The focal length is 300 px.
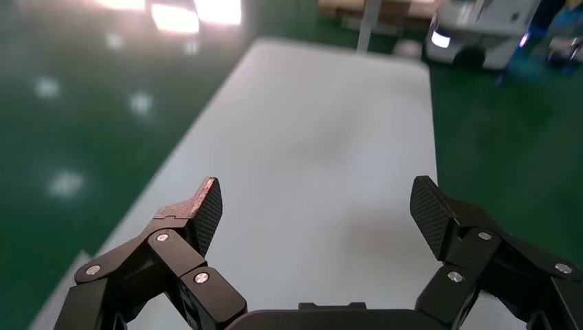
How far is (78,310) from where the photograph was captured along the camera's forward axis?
0.076 m

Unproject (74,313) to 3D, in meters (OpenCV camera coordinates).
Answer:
(-0.055, 0.037, 0.075)

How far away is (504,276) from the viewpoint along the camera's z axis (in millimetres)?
98

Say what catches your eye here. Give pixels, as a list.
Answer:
- table (317, 200)

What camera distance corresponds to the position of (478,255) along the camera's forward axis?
9.2cm

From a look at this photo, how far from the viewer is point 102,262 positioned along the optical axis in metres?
0.094

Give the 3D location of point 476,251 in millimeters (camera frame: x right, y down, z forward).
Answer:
(58, 26, 94)

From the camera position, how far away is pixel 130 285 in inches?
3.73

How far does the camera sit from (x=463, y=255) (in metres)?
0.092

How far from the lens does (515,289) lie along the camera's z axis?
9.7 cm

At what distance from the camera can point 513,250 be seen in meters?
0.099
